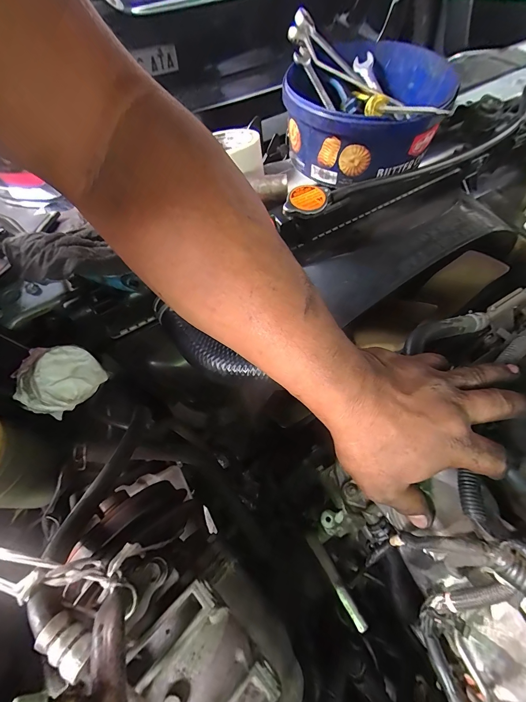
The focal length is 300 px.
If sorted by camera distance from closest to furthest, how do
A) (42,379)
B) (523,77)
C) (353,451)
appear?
1. (353,451)
2. (42,379)
3. (523,77)

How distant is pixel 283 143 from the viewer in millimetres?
463

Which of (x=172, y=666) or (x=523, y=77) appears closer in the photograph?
(x=172, y=666)

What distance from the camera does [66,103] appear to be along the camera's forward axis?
0.485 feet

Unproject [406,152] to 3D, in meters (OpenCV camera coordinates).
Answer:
(0.162, -0.224, 0.343)

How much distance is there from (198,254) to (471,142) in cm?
46.5

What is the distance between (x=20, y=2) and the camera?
129mm

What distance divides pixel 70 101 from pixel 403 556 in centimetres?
46.2

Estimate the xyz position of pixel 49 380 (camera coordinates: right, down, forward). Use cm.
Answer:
(-18.3, 2.5, 26.1)

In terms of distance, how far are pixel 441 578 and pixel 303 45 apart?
62.1cm

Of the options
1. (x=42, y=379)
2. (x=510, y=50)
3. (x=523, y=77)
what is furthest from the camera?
(x=510, y=50)

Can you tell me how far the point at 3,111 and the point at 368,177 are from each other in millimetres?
345

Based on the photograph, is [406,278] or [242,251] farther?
[406,278]

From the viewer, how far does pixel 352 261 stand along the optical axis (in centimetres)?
35.4

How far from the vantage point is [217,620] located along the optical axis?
22.6 centimetres

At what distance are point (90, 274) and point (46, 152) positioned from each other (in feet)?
0.48

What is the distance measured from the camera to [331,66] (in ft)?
1.28

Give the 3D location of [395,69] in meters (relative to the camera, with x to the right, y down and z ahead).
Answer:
(0.177, -0.377, 0.408)

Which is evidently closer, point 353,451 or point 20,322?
point 353,451

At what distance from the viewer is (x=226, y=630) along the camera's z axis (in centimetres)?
22.5

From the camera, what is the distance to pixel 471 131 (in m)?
0.41

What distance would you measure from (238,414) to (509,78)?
712mm

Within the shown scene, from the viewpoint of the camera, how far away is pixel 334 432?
208mm
